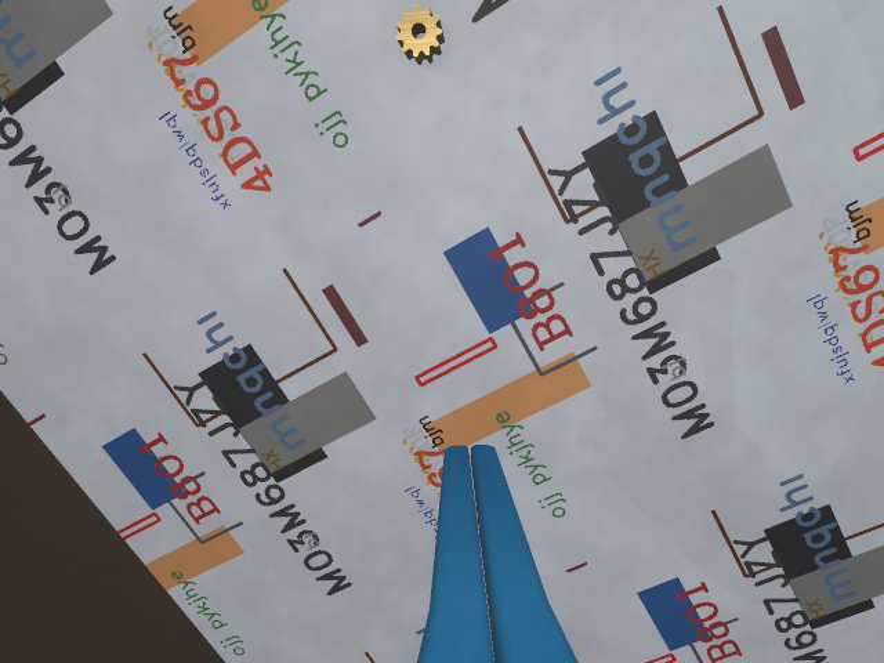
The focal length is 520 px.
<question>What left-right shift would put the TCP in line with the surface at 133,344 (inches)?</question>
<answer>left 8.6 in</answer>
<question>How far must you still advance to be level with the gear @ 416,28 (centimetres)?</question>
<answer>23.7 cm</answer>
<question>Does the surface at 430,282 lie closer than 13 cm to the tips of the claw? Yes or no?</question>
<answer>no</answer>
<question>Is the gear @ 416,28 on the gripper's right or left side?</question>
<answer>left</answer>
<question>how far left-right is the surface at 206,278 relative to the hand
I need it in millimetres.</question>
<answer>left 158 mm</answer>
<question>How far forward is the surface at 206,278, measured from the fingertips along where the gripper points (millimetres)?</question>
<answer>234 mm</answer>
